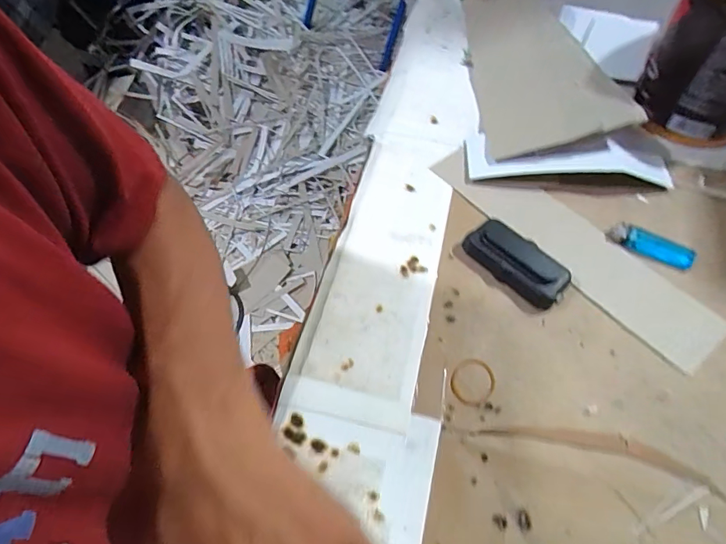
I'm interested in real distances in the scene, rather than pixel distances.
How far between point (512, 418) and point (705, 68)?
43.5 cm

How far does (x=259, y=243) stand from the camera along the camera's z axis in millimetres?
1340

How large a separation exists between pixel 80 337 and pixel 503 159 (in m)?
0.46

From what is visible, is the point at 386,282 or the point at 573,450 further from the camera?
the point at 386,282

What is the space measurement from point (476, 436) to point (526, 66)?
500 millimetres

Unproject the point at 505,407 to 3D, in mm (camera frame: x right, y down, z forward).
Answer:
(122, 117, 379)

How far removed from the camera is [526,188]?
0.51 metres

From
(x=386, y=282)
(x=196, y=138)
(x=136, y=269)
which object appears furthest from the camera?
(x=196, y=138)

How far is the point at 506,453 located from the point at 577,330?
0.466 ft

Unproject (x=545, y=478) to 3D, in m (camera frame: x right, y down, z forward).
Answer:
(0.145, 0.165, 0.351)

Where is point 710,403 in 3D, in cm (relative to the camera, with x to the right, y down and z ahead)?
(30.1, 11.4, 38.1)

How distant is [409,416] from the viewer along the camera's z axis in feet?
1.23

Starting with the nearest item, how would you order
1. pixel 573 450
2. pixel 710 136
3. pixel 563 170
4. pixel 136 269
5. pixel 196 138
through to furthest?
1. pixel 136 269
2. pixel 573 450
3. pixel 563 170
4. pixel 710 136
5. pixel 196 138

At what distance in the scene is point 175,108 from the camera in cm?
142.8

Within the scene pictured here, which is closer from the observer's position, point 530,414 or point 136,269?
point 136,269

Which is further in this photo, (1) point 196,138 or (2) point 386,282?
(1) point 196,138

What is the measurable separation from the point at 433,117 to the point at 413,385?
1.176 ft

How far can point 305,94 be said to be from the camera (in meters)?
1.51

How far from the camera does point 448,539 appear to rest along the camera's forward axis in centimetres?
33.1

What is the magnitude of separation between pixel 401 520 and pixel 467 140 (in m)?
0.43

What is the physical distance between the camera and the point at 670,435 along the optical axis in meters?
0.37

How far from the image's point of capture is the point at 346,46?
1618mm

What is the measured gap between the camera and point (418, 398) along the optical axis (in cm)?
38.2
